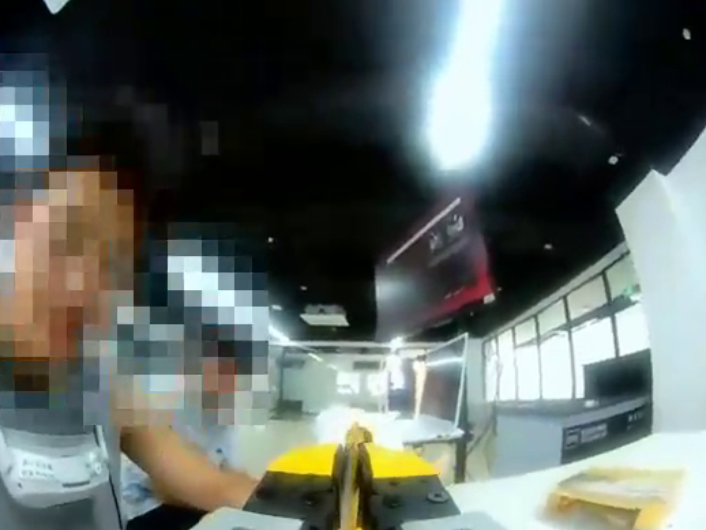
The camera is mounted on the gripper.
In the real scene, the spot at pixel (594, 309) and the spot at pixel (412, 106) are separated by 3.4 metres, point to point.
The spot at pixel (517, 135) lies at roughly 1.8 metres from the camera.
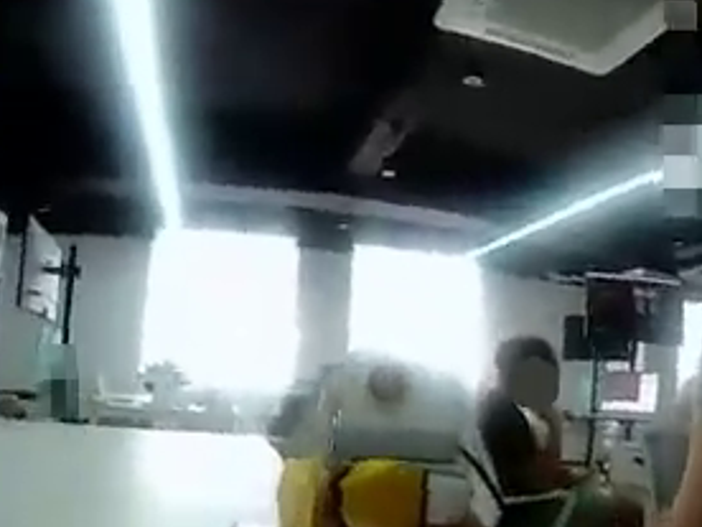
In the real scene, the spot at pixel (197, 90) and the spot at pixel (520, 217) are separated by 3.2 metres, point to point.
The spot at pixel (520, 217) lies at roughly 5.1 metres from the camera.
